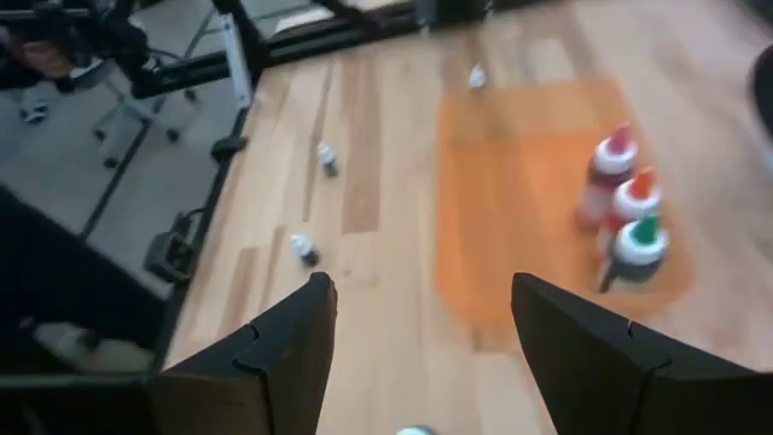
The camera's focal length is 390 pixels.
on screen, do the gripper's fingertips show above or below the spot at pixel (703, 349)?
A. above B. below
A
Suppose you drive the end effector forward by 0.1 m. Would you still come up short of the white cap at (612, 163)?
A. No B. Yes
B
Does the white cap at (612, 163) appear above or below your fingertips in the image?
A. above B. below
A
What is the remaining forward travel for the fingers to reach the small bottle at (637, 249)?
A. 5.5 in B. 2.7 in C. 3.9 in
A
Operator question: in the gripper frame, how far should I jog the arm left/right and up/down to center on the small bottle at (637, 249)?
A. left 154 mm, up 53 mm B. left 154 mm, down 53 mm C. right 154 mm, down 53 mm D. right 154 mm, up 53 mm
C
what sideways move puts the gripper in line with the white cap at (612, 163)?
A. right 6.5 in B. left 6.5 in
A
